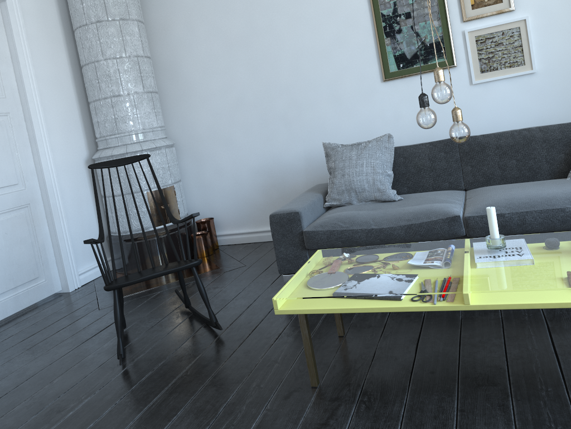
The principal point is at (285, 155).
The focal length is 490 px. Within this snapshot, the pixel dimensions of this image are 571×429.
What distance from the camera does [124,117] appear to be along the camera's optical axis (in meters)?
4.16

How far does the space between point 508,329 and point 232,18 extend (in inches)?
129

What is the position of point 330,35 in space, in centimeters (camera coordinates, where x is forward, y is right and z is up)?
(403, 37, 99)

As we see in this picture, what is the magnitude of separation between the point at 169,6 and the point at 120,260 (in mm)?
2322

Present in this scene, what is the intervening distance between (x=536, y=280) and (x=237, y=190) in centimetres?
788

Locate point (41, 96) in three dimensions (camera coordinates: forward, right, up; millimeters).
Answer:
(4021, -1998, 482)

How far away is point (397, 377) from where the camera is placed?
191 cm

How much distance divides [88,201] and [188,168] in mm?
927

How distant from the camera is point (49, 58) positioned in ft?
13.6

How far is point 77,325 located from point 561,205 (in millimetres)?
2956

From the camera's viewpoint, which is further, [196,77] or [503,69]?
[196,77]

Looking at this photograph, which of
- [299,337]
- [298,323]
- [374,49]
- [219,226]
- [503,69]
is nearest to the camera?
[299,337]

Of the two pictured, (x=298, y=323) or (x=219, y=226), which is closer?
(x=298, y=323)

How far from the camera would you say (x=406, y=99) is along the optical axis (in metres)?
3.88

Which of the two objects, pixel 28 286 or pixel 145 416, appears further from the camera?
pixel 28 286

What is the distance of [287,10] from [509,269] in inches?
330

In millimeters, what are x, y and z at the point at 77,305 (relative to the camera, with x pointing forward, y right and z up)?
(3592, -1523, -1091)

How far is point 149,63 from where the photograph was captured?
4.37 metres

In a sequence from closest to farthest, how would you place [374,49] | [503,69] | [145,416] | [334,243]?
[145,416] < [334,243] < [503,69] < [374,49]

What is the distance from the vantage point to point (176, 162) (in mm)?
4477

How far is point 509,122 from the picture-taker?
3.64 m

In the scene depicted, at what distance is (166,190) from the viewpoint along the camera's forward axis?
428cm

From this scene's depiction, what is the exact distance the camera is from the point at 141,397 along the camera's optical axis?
6.93 feet
